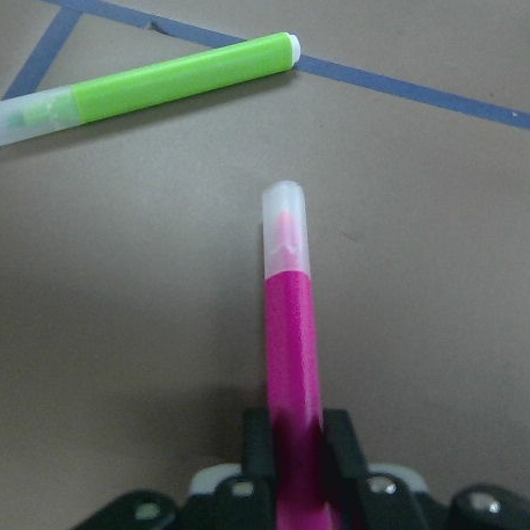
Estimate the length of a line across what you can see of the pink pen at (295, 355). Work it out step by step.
True size ≈ 1.4 cm
Endpoints: (267, 358), (315, 354)
Size in the image = √((315 − 267)² + (358 − 354)²) = 48 px
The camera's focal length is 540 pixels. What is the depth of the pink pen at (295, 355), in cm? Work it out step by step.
Distance = focal length × true size ÷ size in the image = 540 × 1.4 ÷ 48 = 15.8 cm
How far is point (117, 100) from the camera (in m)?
0.210
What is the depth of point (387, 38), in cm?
25.8
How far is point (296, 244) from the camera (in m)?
0.178
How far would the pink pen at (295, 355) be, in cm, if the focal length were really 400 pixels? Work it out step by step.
Distance = focal length × true size ÷ size in the image = 400 × 1.4 ÷ 48 = 11.7 cm
